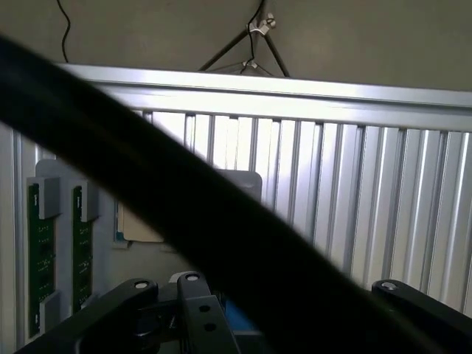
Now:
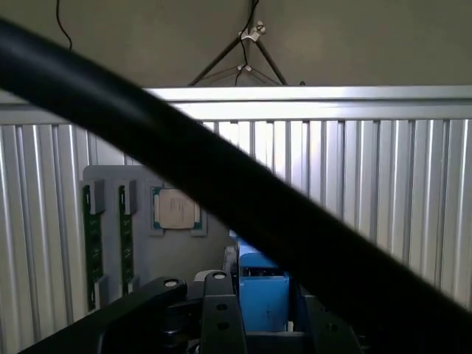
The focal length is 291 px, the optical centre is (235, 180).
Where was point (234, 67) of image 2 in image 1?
[238, 63]
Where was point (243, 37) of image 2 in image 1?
[251, 30]
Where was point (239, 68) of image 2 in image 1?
[244, 63]
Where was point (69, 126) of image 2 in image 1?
hidden
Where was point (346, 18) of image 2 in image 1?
[361, 20]
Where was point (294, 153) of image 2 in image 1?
[301, 160]
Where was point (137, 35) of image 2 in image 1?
[139, 20]
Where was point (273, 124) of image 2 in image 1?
[280, 123]
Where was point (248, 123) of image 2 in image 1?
[250, 119]
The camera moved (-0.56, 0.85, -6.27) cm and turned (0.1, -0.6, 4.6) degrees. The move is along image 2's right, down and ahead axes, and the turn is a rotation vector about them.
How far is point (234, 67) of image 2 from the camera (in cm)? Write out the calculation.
Same point in image 1: (238, 63)
Lens distortion: small
Corrected for the turn = (238, 63) rotated by (-0.1, 0.6, -4.6) degrees = (232, 64)
Shift in y = 64 - 67 = -3 px, too small to triangulate
Estimated depth: about 105.1 cm
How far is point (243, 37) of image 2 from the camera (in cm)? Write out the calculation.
Same point in image 1: (251, 30)
Lens distortion: small
Corrected for the turn = (251, 30) rotated by (-0.1, 0.6, -4.6) degrees = (242, 30)
Shift in y = 30 - 37 = -7 px, too small to triangulate
Estimated depth: about 77.8 cm
